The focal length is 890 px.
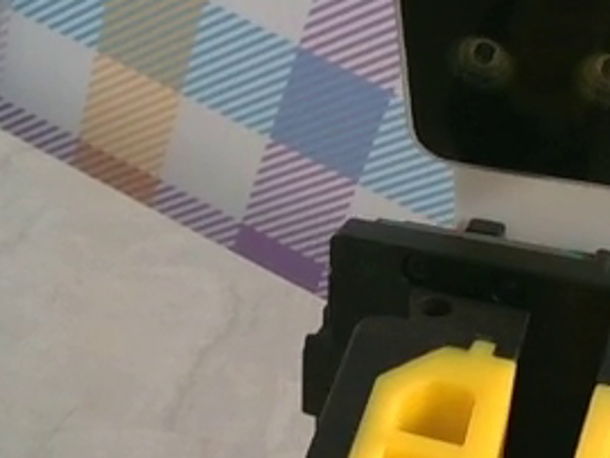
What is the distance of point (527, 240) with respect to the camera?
0.550 feet

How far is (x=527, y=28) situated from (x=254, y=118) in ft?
2.211

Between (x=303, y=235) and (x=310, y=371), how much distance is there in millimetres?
634

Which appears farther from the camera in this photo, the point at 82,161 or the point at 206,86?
the point at 82,161

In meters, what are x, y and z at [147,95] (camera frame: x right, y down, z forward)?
(-0.136, -0.117, 0.825)

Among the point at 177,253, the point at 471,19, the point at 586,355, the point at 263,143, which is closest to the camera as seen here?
the point at 471,19

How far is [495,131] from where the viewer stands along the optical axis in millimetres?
140

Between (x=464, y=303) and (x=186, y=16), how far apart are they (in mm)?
670

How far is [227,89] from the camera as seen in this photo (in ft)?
2.592

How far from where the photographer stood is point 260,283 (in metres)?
0.735

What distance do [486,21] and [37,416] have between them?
0.484 metres

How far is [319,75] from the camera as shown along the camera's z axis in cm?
74.9

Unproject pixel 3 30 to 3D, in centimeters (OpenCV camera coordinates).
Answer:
(-26.9, -17.8, 86.1)

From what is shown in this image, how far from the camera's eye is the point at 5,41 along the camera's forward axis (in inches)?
34.02

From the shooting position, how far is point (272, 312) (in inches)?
27.78

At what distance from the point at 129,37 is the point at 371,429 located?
2.393ft

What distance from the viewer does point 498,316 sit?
0.146 meters

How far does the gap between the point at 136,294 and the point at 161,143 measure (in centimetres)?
20.4

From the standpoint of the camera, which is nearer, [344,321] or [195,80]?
[344,321]

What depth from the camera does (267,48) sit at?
76.0cm

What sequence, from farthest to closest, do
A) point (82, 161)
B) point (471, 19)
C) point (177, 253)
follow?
point (82, 161), point (177, 253), point (471, 19)

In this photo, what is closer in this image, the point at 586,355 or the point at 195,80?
the point at 586,355

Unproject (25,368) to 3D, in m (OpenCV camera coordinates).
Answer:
(-0.173, 0.089, 0.580)
